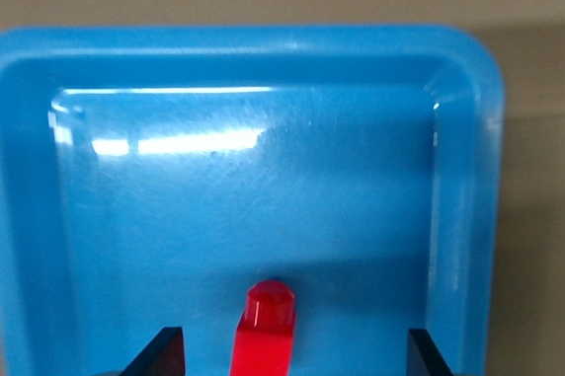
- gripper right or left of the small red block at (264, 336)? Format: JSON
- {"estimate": "right"}
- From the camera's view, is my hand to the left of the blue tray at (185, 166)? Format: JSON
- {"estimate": false}
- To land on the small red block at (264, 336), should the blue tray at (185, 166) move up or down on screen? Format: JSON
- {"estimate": "down"}
